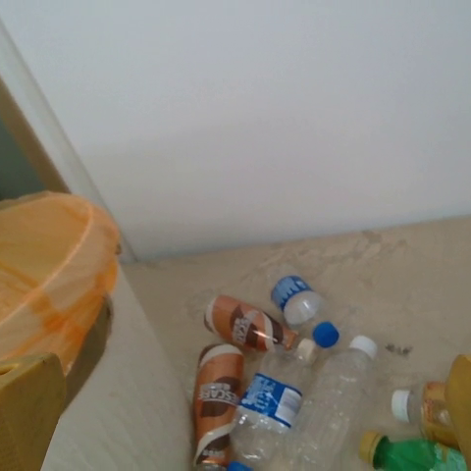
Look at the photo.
Question: The gripper tips — how far from the yellow cap located at column 370, row 439? No need to be exact. Use a full sentence.
Answer: The separation between the fingertips and the yellow cap located at column 370, row 439 measures 35 cm.

Question: In which direction and by how much should the end effector translate sideways to align with the green bottle located at column 409, row 455? No need to be exact. Use a full sentence.
Answer: The left/right displacement of the green bottle located at column 409, row 455 relative to the tool tip is 14 cm to the right.

Question: What is the projected distance from the fingertips to the green bottle located at column 409, row 455 along the approach direction? No need to be exact. Use a full sentence.
Answer: Along the gripper's pointing direction, the green bottle located at column 409, row 455 lies ahead of the fingertips by 16 cm.

Question: Along the tool's up/down axis, how far is the green bottle located at column 409, row 455 from the gripper's pointing line? No need to be exact. Use a full sentence.
Answer: To bring the jaws onto the green bottle located at column 409, row 455 vertically in the wrist view, the gripper should travel 27 cm down.

